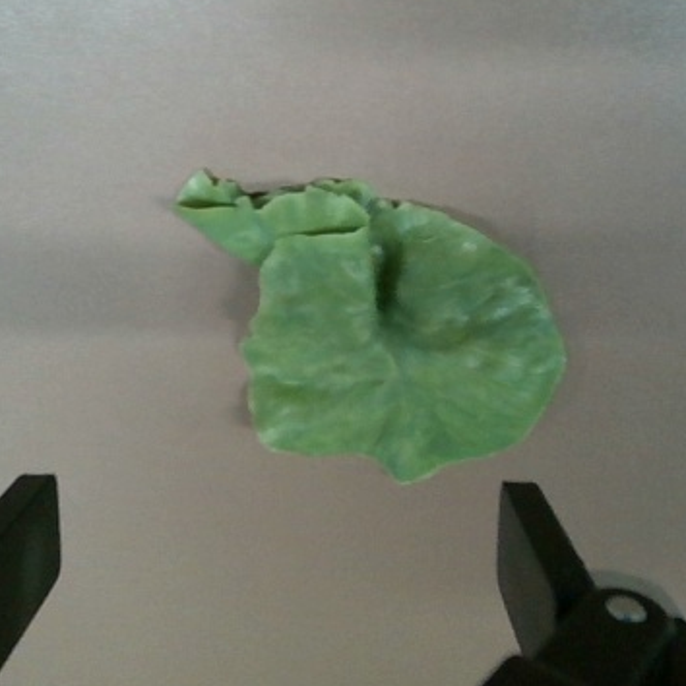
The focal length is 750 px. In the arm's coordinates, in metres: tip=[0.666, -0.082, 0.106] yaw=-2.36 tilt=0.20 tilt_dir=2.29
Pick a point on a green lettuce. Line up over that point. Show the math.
Green lettuce: at (402, 343)
Spot straight below the gripper: (301, 330)
Offset right in the image ≈ 0.035 m
Offset up in the image ≈ -0.006 m
Image right, in the arm's axes = (cos(yaw), sin(yaw)) = (cos(-2.36), sin(-2.36)) = (-0.710, -0.704)
Image up, in the arm's axes = (-sin(yaw), cos(yaw)) = (0.704, -0.710)
Move = offset right × image right + offset up × image up = 0.035 × (-0.710, -0.704) + (-0.006) × (0.704, -0.710) = (-0.029, -0.020) m
New position = tip + move = (0.666, -0.082) + (-0.029, -0.020) = (0.637, -0.102) m
Distance to move = √((-0.029)² + (-0.020)²) = 0.035 m
Lined up already (within 0.02 m)? 0.035 ≥ 0.02, so no
